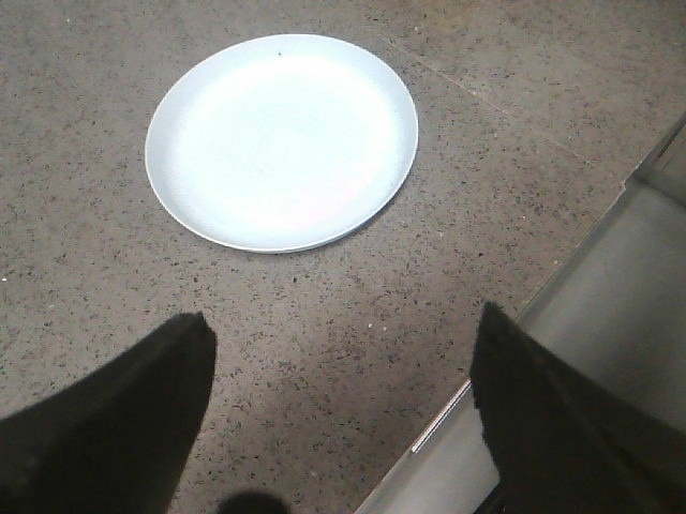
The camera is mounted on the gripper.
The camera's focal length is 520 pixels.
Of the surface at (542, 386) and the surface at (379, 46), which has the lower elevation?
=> the surface at (379, 46)
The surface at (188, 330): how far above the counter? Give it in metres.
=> 0.197 metres
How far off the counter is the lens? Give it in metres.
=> 0.294 metres
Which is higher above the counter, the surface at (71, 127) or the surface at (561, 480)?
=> the surface at (561, 480)
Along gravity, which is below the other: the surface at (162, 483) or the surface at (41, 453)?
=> the surface at (162, 483)
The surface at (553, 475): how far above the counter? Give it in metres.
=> 0.201 metres
